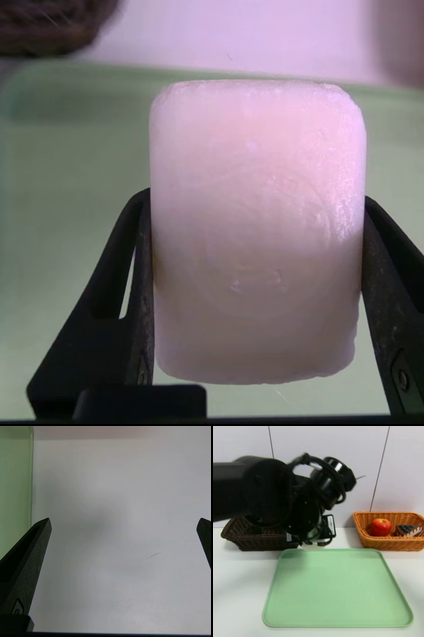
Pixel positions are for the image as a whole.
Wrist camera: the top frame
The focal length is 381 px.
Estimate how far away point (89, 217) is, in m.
0.260
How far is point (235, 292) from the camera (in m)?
0.112
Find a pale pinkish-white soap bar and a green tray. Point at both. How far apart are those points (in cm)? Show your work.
Pale pinkish-white soap bar: pixel (257, 230), depth ≈ 10.9 cm
Green tray: pixel (42, 177), depth ≈ 25.7 cm
Difference across the image ≈ 13.6 cm
Depth difference = 25.7 - 10.9 = 14.8 cm
Total distance = √(difference across the image² + depth difference²) = √(13.6² + 14.8²) = 20.1 cm
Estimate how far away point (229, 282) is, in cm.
11.2
